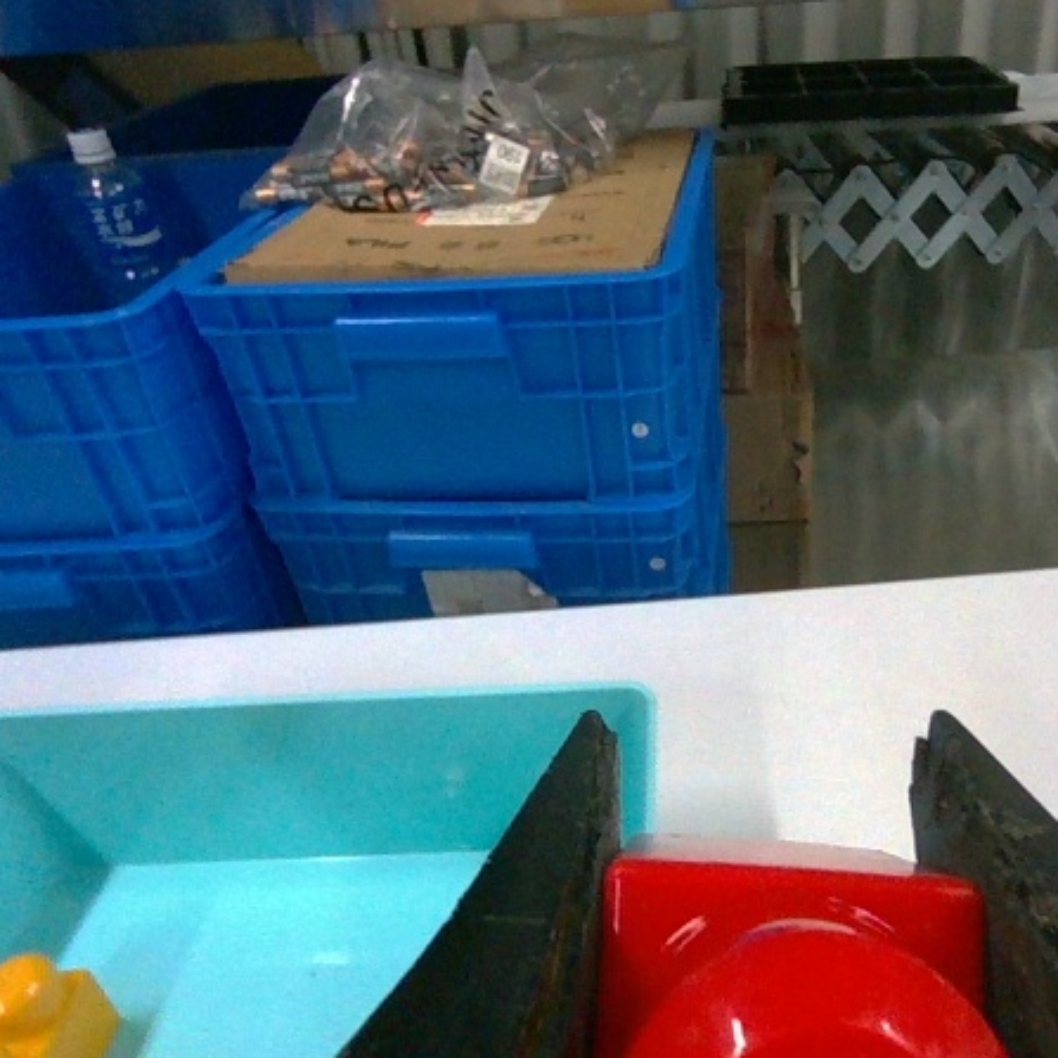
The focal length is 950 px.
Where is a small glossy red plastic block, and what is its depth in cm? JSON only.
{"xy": [782, 950], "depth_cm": 6.7}
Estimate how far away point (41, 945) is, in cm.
42.8
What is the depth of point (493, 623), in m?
0.617
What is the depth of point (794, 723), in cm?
52.7
